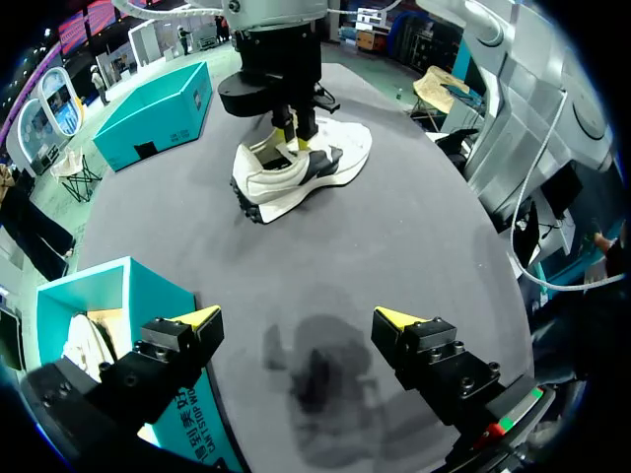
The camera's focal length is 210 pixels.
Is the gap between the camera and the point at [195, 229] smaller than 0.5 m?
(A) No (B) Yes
B
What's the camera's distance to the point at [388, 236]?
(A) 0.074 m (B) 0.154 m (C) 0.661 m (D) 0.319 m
D
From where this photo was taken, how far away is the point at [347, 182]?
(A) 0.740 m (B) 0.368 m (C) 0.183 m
B
